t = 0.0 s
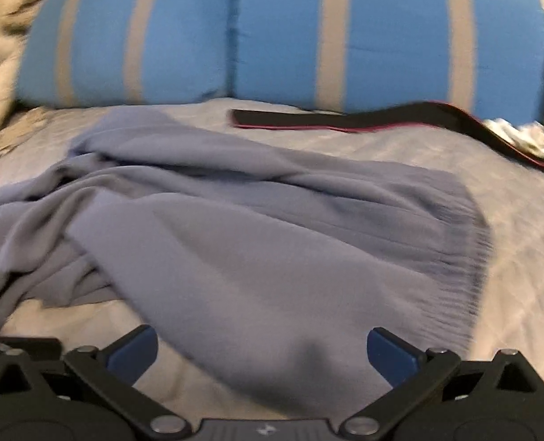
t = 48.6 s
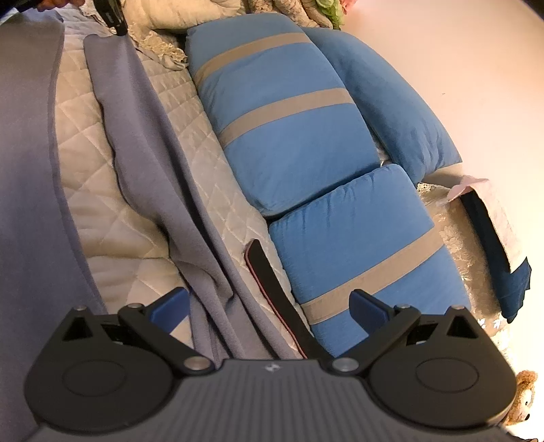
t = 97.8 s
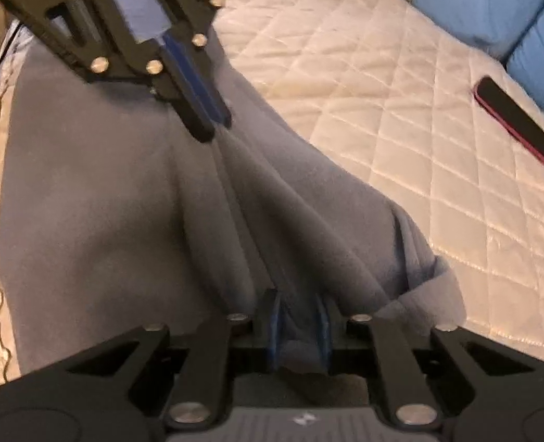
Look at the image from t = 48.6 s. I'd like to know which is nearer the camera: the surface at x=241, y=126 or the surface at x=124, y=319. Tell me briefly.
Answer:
That would be the surface at x=124, y=319.
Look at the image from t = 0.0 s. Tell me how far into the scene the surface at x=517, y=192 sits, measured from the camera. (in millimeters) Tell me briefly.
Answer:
I'd estimate 343 millimetres.
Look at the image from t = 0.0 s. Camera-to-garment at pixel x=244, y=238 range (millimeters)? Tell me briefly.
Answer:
250 millimetres from the camera.
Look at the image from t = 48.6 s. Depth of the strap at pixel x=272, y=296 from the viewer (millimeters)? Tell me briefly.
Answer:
Around 373 millimetres.
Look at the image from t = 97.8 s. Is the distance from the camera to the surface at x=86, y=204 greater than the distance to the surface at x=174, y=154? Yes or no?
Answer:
no
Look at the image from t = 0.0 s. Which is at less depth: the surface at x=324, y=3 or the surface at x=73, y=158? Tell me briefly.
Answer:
The surface at x=73, y=158, it seems.
